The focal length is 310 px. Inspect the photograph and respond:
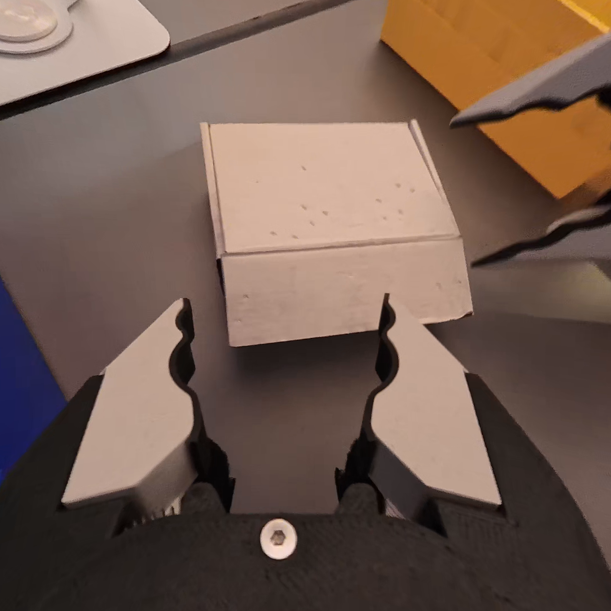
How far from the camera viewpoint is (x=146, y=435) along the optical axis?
68 mm

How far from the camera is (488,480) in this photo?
62mm

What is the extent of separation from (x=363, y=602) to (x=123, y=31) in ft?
1.464

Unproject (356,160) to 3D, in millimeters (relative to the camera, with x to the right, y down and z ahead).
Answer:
(34, -97, 217)

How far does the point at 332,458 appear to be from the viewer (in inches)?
7.47

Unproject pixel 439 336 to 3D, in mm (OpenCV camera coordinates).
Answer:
(100, 24, 238)

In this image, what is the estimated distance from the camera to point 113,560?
0.044 m

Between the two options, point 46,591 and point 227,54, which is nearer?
point 46,591

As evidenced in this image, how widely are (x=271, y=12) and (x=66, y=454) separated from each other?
18.51 inches

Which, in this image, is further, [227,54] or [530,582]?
[227,54]

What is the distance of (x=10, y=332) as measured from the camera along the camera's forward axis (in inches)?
6.00

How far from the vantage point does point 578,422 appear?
9.02 inches

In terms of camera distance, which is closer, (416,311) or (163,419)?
(163,419)

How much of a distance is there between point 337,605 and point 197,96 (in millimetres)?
363

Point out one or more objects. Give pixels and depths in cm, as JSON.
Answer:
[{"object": "shut white mailer box", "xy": [330, 226], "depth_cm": 18.9}, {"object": "yellow bin", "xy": [486, 46], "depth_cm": 29.6}]

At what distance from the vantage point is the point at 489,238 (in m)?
0.286

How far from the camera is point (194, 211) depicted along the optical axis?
0.802ft

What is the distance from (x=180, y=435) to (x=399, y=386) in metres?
0.057
